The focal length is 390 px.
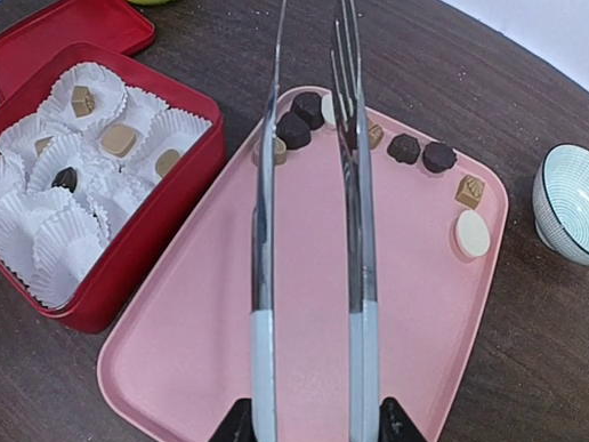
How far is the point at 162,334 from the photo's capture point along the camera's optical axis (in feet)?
0.80

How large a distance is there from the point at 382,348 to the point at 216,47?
1.074 feet

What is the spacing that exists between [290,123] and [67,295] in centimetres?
21.8

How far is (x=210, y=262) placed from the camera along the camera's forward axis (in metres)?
0.27

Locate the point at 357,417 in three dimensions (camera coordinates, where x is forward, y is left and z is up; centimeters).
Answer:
(7.3, -1.3, -4.1)

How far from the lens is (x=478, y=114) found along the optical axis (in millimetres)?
361

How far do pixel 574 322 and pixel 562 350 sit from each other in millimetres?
30

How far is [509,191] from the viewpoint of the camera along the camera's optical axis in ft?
1.05

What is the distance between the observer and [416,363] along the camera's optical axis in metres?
0.25

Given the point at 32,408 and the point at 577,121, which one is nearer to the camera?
the point at 32,408

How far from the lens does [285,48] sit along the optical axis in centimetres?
37.8

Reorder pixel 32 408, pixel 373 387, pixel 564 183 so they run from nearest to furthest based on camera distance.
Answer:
pixel 373 387 < pixel 32 408 < pixel 564 183

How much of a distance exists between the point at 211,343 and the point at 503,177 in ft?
0.96

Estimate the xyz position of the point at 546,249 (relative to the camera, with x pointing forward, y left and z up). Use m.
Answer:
(0.296, -0.225, -0.028)

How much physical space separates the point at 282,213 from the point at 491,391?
0.21 m

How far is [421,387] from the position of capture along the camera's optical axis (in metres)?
0.24

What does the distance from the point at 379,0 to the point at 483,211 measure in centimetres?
31.7

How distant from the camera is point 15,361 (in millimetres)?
223

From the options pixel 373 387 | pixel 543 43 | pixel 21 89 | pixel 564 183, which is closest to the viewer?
pixel 373 387

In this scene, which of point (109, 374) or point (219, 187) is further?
point (219, 187)

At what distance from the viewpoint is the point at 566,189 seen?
30.2 cm

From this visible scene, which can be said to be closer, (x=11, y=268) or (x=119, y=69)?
(x=11, y=268)

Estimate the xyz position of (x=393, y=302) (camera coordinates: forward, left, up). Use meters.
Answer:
(0.266, -0.070, -0.058)
